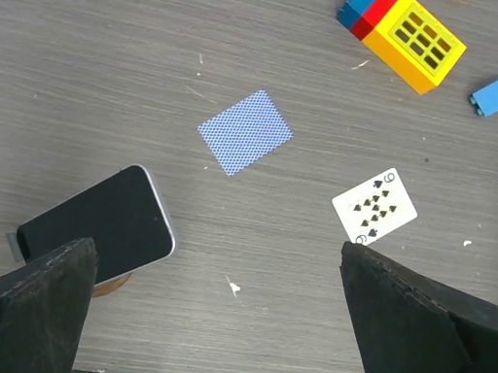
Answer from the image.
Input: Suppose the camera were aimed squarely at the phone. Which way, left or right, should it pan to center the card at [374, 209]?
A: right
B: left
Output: A
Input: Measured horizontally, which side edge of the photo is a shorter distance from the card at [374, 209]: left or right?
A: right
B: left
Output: A
